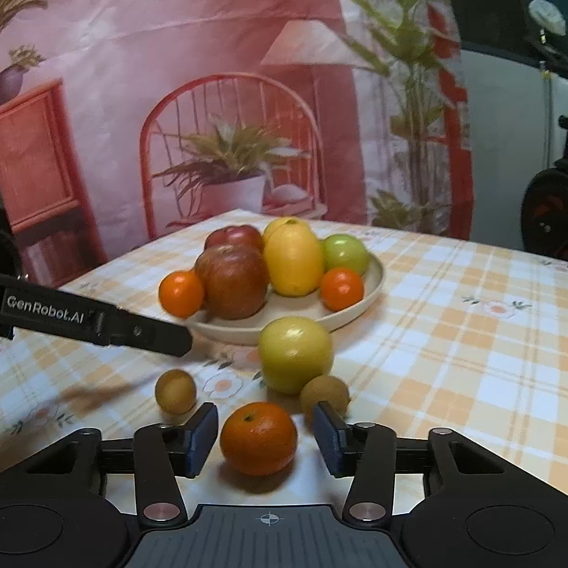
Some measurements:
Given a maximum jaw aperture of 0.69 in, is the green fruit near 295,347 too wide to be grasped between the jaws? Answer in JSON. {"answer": true}
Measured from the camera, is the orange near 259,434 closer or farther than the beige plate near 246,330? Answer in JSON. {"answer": "closer"}
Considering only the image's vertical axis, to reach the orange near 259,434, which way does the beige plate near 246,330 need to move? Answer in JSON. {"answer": "down"}
